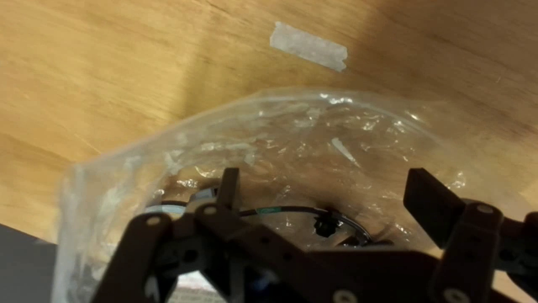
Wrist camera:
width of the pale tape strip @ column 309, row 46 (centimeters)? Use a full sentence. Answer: The pale tape strip @ column 309, row 46 is roughly 1.3 cm across.
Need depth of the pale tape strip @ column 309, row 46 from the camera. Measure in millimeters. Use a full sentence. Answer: Looking through the camera, the pale tape strip @ column 309, row 46 is about 160 mm away.
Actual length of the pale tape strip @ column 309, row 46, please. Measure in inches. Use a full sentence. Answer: The object referred to as the pale tape strip @ column 309, row 46 is roughly 1.6 in long.
